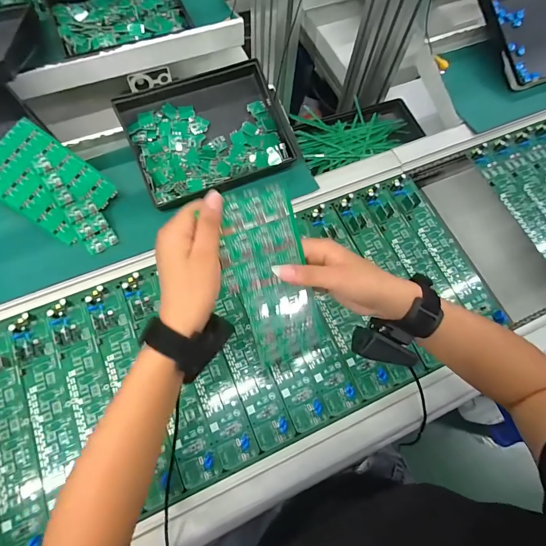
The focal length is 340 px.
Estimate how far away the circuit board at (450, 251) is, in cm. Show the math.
Edge pixels: (402, 175), (504, 325)
Real size ≈ 27.8 cm
Size in the image = sqrt((504 - 402)^2 + (325 - 175)^2) = 181 px
Depth = focal length * real size / size in the image = 340 * 27.8 / 181 = 52.2 cm
